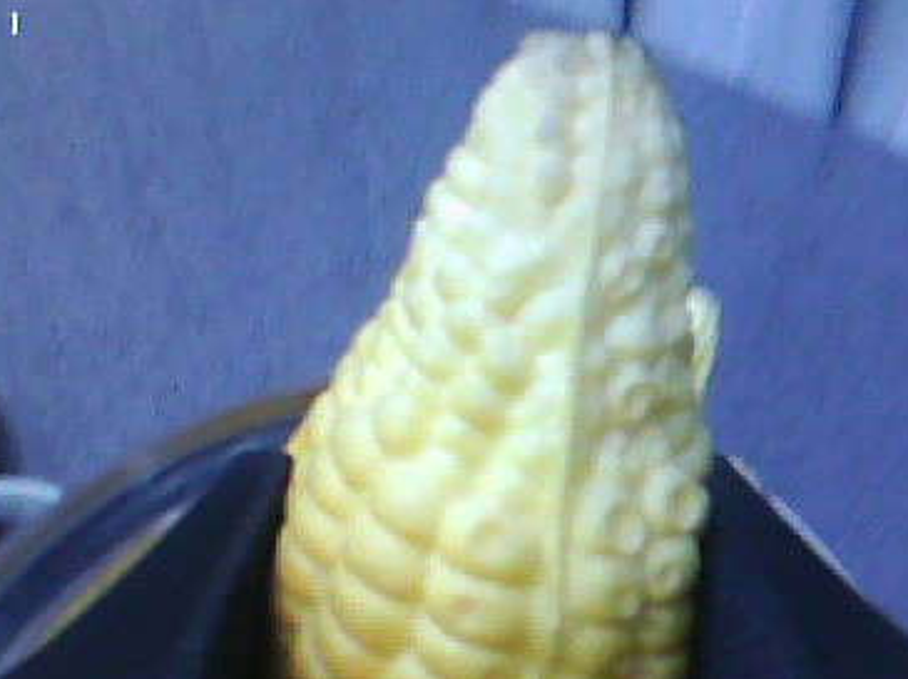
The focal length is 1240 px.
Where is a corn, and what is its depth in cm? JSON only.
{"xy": [488, 560], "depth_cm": 8.9}
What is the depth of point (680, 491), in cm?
9.7
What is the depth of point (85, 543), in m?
0.322
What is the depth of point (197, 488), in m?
0.334
